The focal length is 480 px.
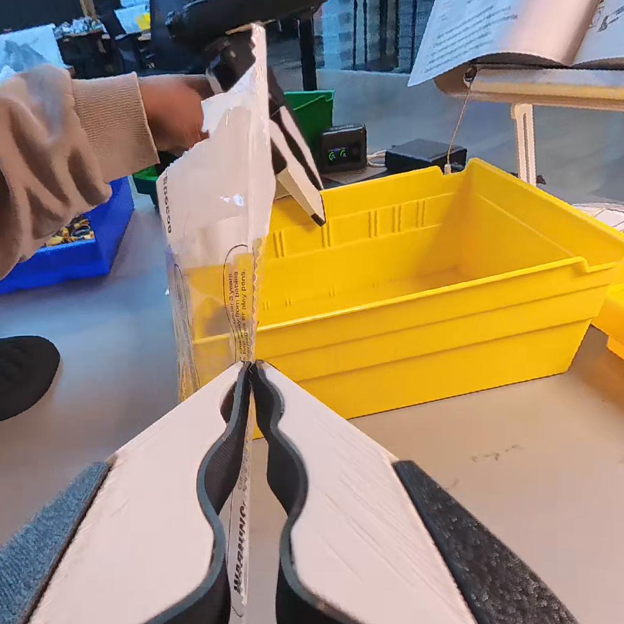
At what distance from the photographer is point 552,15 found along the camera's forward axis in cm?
42.6

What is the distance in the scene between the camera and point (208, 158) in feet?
0.488

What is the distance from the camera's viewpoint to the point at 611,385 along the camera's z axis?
367mm

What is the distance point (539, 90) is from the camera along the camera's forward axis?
450 millimetres

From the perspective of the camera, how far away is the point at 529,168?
0.548 metres

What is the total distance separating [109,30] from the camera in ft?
14.177

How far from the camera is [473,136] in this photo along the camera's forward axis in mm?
3438

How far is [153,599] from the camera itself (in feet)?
0.194
